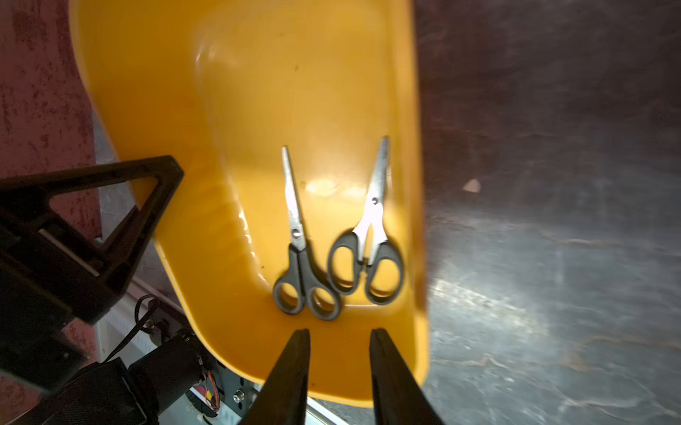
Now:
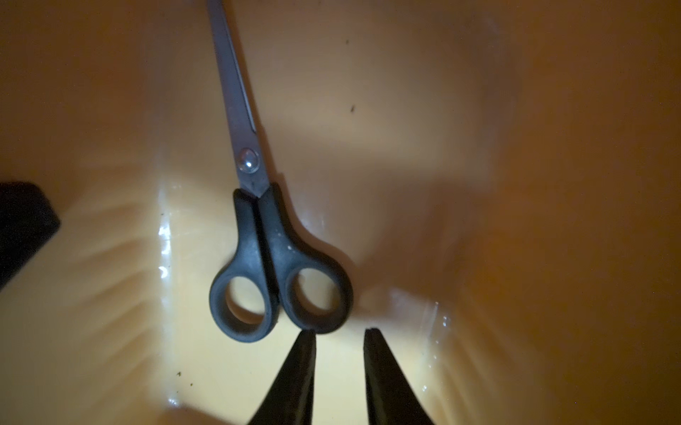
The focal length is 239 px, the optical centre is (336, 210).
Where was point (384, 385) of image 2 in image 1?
on the gripper
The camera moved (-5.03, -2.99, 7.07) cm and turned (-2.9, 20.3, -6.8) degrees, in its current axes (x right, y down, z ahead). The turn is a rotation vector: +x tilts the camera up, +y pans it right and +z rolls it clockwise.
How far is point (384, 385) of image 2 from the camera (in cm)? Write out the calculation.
Match in image 1: it moves with the camera, so can't triangulate
Depth by eye ≈ 6.6 cm
